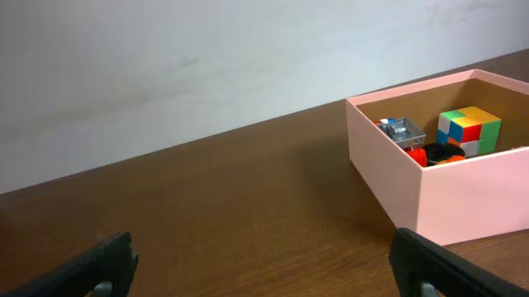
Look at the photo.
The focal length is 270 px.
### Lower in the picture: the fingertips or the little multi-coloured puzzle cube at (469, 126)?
In the picture, the fingertips appear lower than the little multi-coloured puzzle cube at (469, 126).

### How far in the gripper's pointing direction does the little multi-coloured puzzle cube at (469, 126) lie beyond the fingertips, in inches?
Around 10.0 in forward.

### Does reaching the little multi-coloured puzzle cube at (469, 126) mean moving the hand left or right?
Right, judging by the image.

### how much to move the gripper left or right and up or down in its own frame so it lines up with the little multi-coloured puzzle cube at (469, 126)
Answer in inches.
It's 10.5 in right and 2.1 in down.

